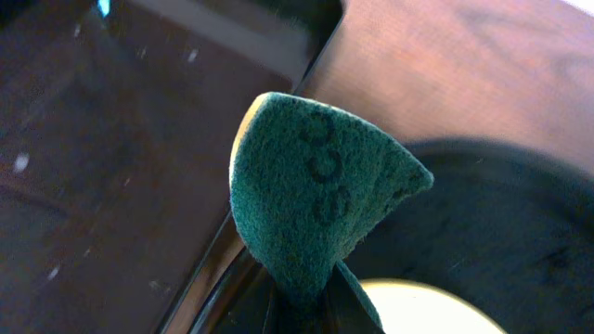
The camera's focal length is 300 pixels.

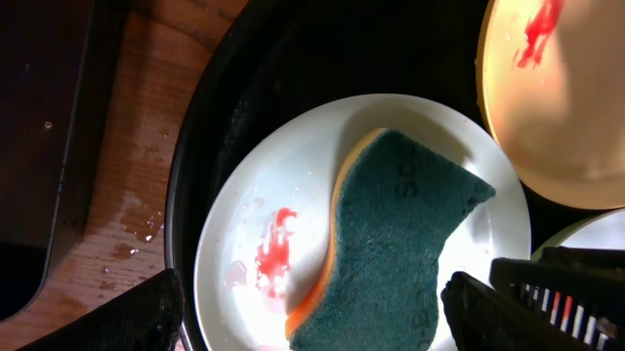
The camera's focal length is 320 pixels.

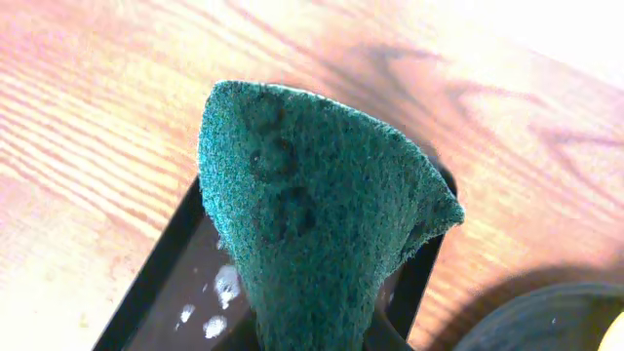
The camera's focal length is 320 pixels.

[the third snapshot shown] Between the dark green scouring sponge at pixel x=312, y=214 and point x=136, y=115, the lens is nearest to the dark green scouring sponge at pixel x=312, y=214.
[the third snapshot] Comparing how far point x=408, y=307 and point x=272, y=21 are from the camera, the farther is point x=272, y=21.
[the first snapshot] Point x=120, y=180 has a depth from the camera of 16 cm.
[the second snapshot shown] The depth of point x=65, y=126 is 14 cm.
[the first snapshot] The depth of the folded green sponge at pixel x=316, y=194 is 7 cm.
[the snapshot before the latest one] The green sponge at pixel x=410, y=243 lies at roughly 15 cm from the camera.
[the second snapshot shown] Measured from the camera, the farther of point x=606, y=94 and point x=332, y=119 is point x=606, y=94.
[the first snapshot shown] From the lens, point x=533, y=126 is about 24 cm away.
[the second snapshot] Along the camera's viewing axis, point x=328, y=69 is 16 cm out.
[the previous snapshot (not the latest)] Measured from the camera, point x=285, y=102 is 16 cm away.
